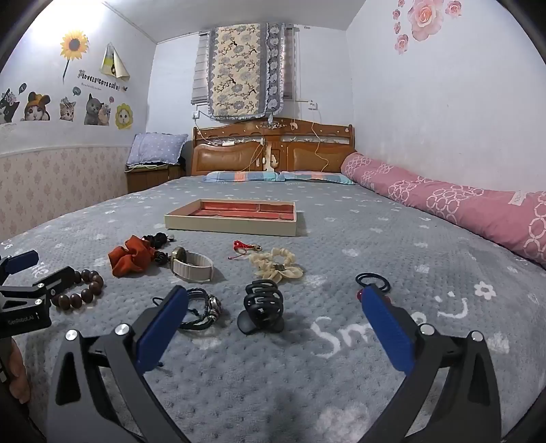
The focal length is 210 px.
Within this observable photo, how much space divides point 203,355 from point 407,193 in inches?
42.30

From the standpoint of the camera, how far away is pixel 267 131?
212.1 cm

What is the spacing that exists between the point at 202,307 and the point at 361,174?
1629mm

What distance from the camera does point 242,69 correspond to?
1.89 metres

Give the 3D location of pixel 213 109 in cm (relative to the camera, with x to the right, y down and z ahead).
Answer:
(-67.1, -126.8, 201.4)

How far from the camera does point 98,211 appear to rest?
64.9 cm

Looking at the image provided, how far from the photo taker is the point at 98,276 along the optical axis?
0.22 metres

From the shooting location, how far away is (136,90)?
5.699 ft

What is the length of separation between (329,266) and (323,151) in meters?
1.96

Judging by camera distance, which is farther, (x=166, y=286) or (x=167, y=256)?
(x=167, y=256)

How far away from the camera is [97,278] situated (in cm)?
21.3

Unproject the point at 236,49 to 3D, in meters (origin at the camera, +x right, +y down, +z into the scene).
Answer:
(-0.434, -2.032, 1.804)

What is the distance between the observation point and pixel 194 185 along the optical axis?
1452 mm

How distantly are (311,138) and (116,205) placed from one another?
76.93 inches

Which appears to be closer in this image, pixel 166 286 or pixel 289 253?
pixel 166 286

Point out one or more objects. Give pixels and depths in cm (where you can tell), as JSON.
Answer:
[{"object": "cream scrunchie", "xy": [277, 266], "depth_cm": 29.4}, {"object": "red string", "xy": [242, 249]}, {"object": "wooden headboard", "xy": [273, 153], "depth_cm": 208.7}, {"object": "long pink bolster", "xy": [461, 204]}]

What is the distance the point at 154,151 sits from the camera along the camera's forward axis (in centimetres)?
186.8
